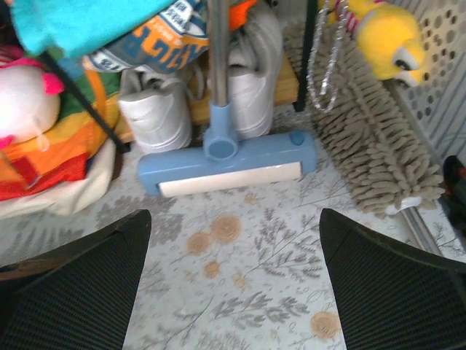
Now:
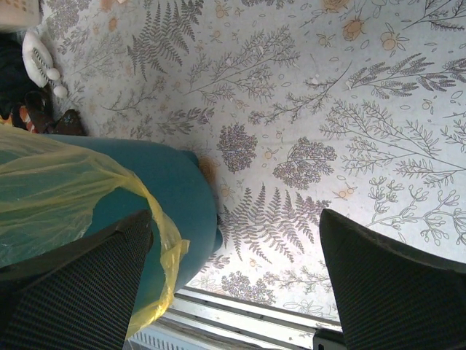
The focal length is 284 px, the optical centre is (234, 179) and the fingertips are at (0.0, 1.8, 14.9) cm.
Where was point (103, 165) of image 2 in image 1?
out of view
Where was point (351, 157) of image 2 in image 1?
out of view
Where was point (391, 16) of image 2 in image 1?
[238, 262]
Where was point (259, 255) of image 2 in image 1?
out of view
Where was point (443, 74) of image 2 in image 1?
[280, 308]
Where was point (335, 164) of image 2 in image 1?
out of view
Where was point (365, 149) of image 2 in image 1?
out of view
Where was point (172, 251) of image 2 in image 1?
out of view
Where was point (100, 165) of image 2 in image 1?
out of view
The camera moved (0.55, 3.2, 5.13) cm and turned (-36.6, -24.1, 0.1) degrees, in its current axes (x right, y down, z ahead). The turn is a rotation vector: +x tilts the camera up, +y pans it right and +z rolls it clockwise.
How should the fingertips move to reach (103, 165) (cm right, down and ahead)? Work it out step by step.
Match in image 1: out of view, so can't triangulate
Depth: about 22.8 cm
Right of the camera = (x - centre x) * depth / focal length = (103 - 234) * 22.8 / 284 = -10.5 cm
Down from the camera = (y - centre y) * depth / focal length = (165 - 179) * 22.8 / 284 = -1.1 cm
From the fingertips = (right, down, depth) - fingertips = (-10.5, -1.1, 22.8) - (0.0, 1.8, 14.9) = (-10.5, -2.9, 7.9) cm
Would closing now pinch that exact spot? no
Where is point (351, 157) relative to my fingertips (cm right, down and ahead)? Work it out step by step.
Match in image 1: out of view, so can't triangulate
Depth: about 29.5 cm
Right of the camera = (x - centre x) * depth / focal length = (351 - 234) * 29.5 / 284 = 12.2 cm
Down from the camera = (y - centre y) * depth / focal length = (157 - 179) * 29.5 / 284 = -2.3 cm
From the fingertips = (right, down, depth) - fingertips = (12.2, -2.3, 29.5) - (0.0, 1.8, 14.9) = (12.2, -4.1, 14.6) cm
Would closing now pinch that exact spot? no
